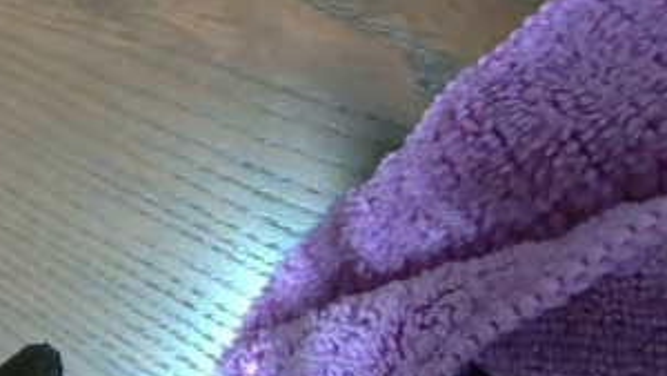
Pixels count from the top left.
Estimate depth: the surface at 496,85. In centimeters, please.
9.9 cm
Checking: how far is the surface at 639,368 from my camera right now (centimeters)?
10.3 cm
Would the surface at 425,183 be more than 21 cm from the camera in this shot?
No
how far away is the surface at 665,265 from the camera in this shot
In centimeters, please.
9.6 cm
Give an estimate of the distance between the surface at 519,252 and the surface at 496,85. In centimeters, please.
2.3 cm
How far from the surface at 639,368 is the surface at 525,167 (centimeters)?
3.1 cm
